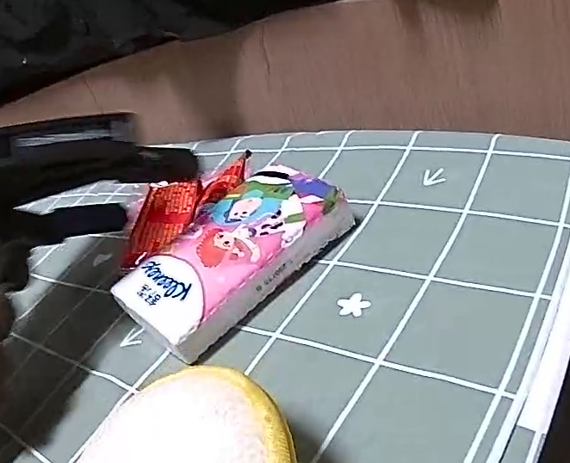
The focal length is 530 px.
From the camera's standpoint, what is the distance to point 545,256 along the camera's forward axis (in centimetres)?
20.8

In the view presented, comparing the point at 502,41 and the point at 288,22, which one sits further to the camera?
the point at 288,22

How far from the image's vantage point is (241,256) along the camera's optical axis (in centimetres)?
23.3

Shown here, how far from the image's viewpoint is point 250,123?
416 mm

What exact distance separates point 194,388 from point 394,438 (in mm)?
69

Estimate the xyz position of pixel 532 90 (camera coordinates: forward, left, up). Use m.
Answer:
(0.275, -0.139, 0.088)

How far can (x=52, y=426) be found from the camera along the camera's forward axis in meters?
0.220

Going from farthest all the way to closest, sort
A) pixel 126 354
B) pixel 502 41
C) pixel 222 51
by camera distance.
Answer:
pixel 222 51 > pixel 502 41 > pixel 126 354

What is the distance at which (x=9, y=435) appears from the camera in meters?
0.224

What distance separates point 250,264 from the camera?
9.06 inches

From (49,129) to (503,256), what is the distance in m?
0.198

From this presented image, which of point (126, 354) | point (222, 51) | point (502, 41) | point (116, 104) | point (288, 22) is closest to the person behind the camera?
point (126, 354)

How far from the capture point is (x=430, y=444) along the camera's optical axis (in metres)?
0.155

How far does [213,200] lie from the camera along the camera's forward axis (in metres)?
0.280

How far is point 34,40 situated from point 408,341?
17.71 inches

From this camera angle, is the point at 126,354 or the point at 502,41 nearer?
the point at 126,354

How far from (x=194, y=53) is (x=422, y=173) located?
0.703ft

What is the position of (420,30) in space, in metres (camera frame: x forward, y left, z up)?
(0.294, -0.079, 0.123)

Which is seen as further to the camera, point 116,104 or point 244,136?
point 116,104

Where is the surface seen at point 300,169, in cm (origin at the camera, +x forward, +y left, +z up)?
(33.7, -1.0, 4.0)

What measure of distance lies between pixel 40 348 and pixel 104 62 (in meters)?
0.290

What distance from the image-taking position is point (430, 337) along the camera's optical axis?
19.3 cm

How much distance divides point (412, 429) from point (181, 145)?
356mm
